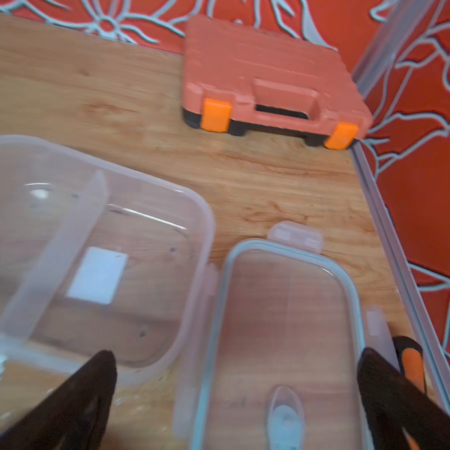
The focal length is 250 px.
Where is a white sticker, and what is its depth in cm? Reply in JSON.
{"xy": [100, 270], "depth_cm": 22.6}
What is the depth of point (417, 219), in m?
0.364
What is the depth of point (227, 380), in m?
0.208
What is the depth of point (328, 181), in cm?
35.7
